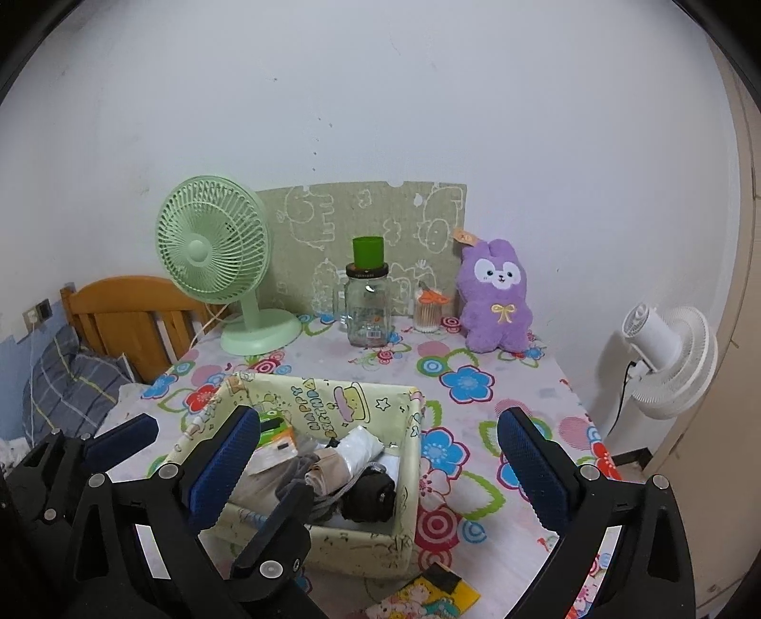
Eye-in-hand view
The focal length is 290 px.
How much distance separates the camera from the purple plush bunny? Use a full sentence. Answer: Looking through the camera, the purple plush bunny is about 18.5 in away.
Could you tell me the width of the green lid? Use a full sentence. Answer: The real-world width of the green lid is close to 1.9 in.
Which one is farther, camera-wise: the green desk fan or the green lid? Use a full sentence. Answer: Ranking the green desk fan and the green lid by depth, the farther comes out as the green lid.
